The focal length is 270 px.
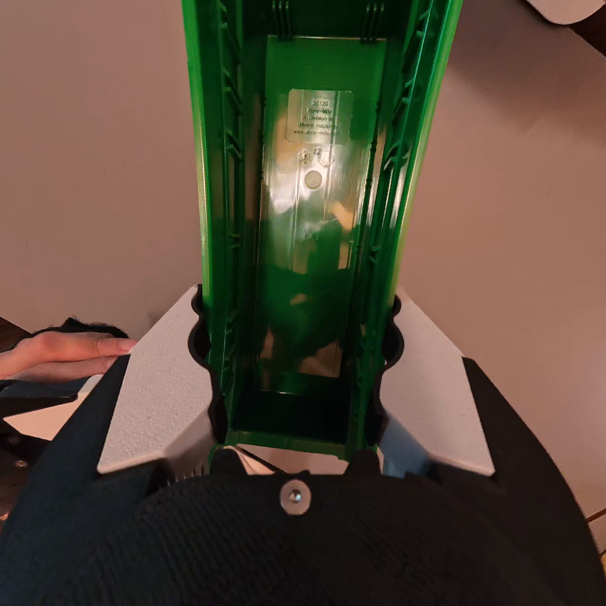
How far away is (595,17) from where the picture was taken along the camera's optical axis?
0.225 m

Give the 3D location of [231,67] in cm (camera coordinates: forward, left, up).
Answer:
(13.0, 3.4, 11.1)

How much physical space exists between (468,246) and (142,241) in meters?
0.367

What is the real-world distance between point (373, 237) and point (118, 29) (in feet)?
1.047

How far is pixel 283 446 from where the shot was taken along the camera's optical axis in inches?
7.20

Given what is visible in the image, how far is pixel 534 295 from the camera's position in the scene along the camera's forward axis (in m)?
0.301

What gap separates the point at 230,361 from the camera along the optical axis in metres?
0.159

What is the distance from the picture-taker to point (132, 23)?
25.1 cm

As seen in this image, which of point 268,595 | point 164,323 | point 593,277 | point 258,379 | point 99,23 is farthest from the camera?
point 593,277

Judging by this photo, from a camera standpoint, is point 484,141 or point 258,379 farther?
point 484,141

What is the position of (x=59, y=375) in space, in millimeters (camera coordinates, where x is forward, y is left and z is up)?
(151, 141, -42)

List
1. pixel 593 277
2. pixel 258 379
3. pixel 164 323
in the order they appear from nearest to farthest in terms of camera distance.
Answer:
pixel 164 323 < pixel 258 379 < pixel 593 277

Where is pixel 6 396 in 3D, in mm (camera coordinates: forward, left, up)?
(127, 144, -46)

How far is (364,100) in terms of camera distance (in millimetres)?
170

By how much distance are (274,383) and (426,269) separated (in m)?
0.208

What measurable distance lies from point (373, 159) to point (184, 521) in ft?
0.646

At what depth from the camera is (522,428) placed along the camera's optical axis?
0.067m

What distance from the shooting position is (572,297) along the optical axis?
0.978ft

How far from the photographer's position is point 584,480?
380 mm

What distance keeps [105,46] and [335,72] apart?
0.817 ft

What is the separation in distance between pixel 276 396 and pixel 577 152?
34.3 cm

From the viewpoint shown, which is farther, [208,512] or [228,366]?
[228,366]

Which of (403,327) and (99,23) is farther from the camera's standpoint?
(99,23)
